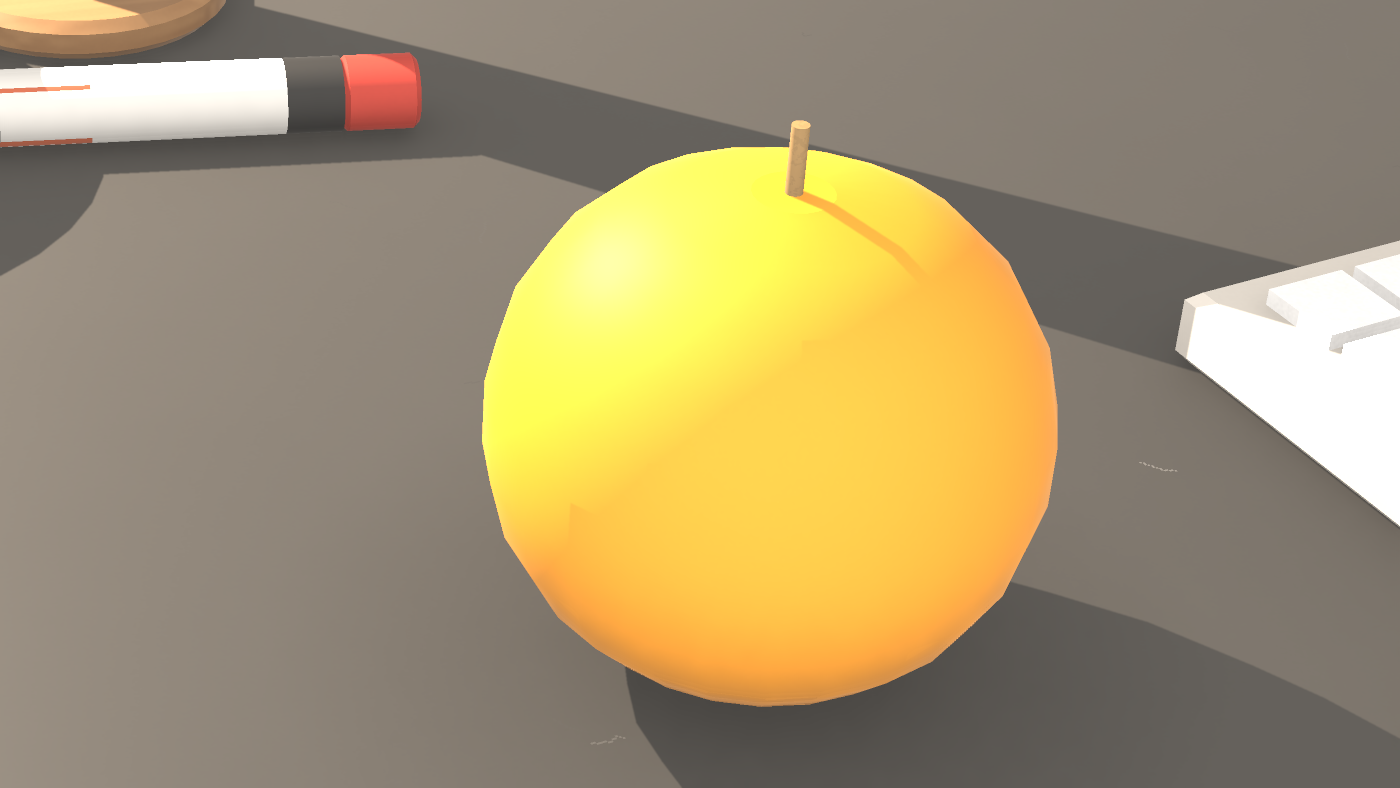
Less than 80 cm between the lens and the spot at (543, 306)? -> yes
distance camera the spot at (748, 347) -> The range from the camera to the spot at (748, 347) is 39.4 cm.
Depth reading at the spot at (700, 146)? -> The distance from the camera to the spot at (700, 146) comes out to 57.8 cm.
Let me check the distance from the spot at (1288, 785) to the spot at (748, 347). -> Going straight from the spot at (1288, 785) to the spot at (748, 347) covers 10.5 cm.
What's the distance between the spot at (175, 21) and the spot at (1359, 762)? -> Measured in 3D, the distance from the spot at (175, 21) to the spot at (1359, 762) is 27.9 cm.
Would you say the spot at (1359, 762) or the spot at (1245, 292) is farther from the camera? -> From the camera's viewpoint, the farther of the spot at (1359, 762) and the spot at (1245, 292) is the spot at (1245, 292).
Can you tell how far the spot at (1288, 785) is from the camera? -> The distance from the camera to the spot at (1288, 785) is 43.1 cm.
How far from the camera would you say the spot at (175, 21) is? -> The spot at (175, 21) appears at a camera distance of 59.4 cm.
